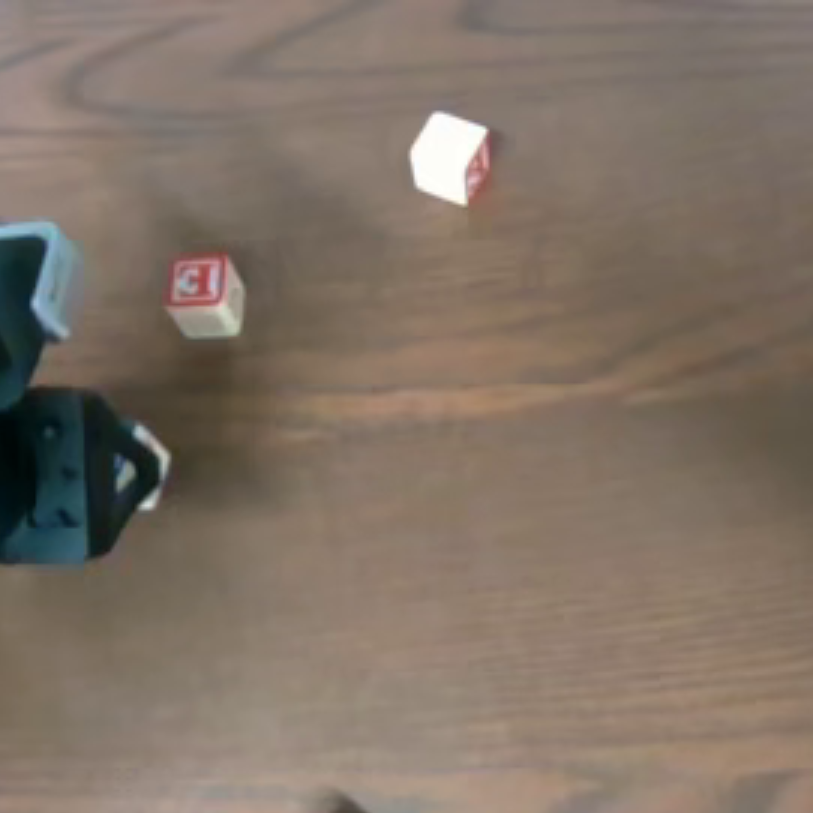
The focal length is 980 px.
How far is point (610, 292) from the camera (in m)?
0.495
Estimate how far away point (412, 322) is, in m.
0.500
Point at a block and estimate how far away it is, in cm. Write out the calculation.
Location: (451, 148)
Opposite edges: (437, 197), (463, 121)
Apparent span = sqrt((463 - 437)^2 + (197 - 121)^2) = 80 px
Physical span ≈ 4.0 cm
Depth = focal length * physical span / apparent span = 980 * 4.0 / 80 = 49.0 cm
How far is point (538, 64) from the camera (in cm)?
54.4
